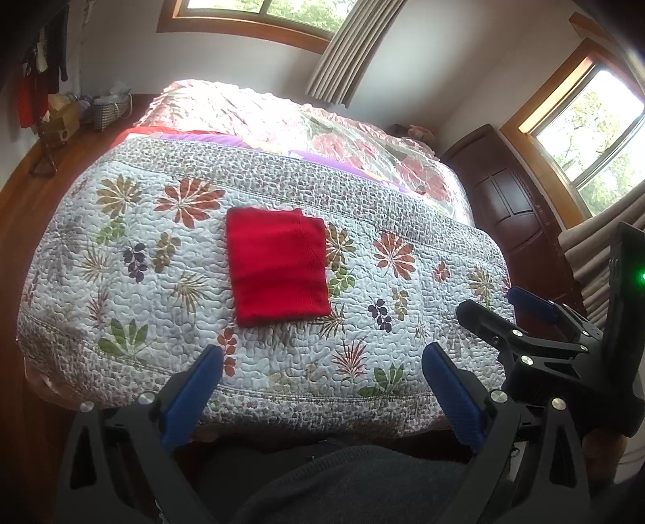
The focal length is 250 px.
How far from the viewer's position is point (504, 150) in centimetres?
119.6

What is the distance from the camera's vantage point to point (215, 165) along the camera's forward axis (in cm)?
60.1

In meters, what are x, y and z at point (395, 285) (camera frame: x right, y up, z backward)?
(0.203, -0.032, -0.666)

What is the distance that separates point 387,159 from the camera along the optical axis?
1.339 m

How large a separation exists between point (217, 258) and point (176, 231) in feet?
0.399

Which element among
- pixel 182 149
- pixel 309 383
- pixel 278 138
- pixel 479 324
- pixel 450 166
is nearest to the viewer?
pixel 479 324

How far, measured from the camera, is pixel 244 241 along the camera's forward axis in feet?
1.756

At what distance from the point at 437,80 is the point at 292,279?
84.13 inches

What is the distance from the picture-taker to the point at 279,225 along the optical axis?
22.71 inches

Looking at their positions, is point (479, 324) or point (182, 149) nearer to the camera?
point (479, 324)

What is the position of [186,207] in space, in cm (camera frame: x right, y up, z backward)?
(-33.3, 16.4, -52.8)

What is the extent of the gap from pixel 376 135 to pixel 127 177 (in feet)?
4.751

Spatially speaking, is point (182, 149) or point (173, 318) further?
point (182, 149)

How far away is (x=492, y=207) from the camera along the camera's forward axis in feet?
4.020

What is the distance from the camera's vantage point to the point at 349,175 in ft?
2.383

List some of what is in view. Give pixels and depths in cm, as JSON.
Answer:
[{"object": "red folded garment", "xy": [278, 266], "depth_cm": 54.1}, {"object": "floral quilt", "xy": [121, 262], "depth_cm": 41.3}]

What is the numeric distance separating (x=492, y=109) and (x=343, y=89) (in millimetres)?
1227

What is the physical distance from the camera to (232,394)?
1.421 feet
